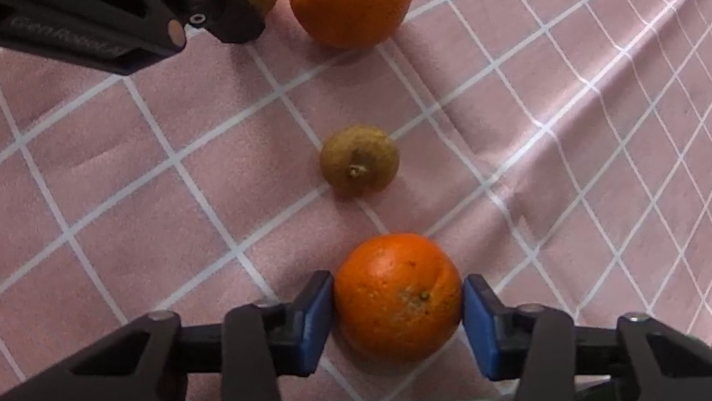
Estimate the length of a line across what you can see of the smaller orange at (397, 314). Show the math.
Real span ≈ 3.7 cm
Endpoints: (397, 234), (397, 361)
Span in the image = 361 - 234 = 127 px
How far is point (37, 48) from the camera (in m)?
0.069
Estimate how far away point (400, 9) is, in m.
0.172
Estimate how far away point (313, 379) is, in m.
0.158
